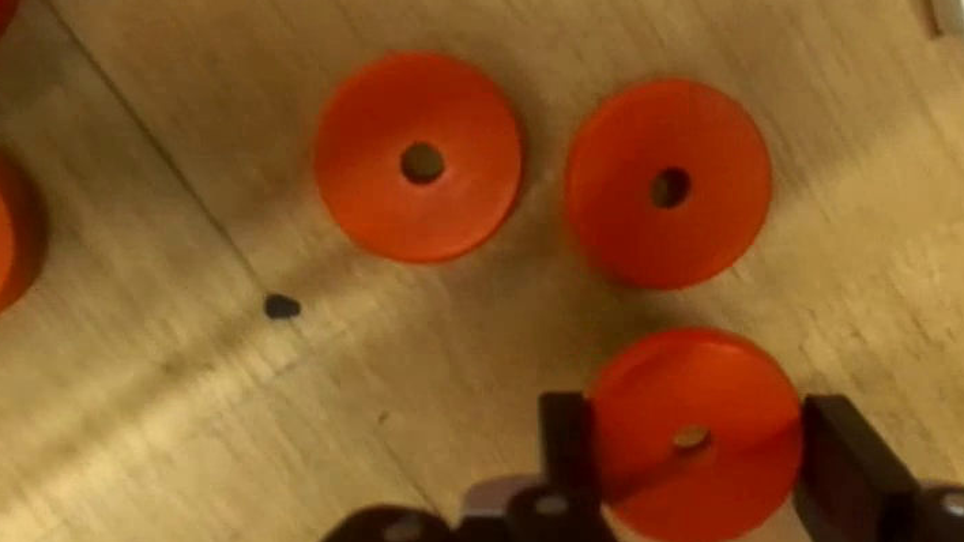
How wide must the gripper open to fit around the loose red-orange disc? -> roughly 3.6 centimetres
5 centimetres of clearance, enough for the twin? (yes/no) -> yes
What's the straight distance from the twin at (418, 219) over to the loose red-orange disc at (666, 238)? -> roughly 4.3 centimetres
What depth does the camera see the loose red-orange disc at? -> roughly 17.6 centimetres
